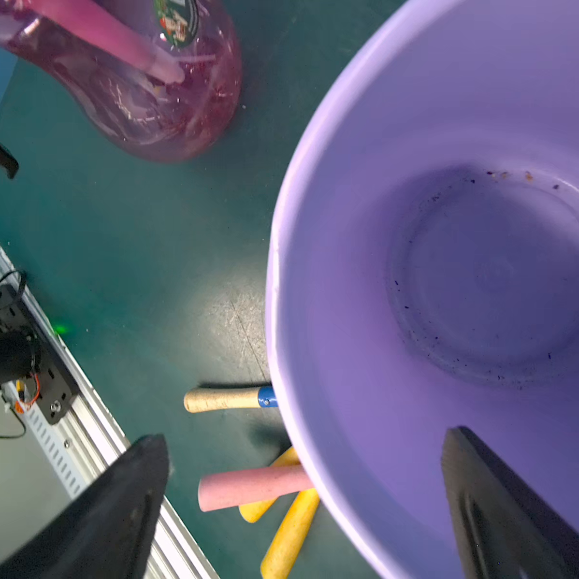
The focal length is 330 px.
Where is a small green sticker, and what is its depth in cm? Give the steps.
Pixel: (174, 26)
Endpoints: (159, 23), (198, 23)
Apparent size = 198 - 159 = 39 px
Real size ≈ 2.6 cm
Depth = focal length * real size / apparent size = 330 * 2.6 / 39 = 22.0 cm
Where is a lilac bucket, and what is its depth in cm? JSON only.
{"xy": [509, 283], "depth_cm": 24.2}
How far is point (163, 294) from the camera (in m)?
0.369
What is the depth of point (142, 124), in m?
0.255
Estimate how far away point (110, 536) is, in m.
0.074
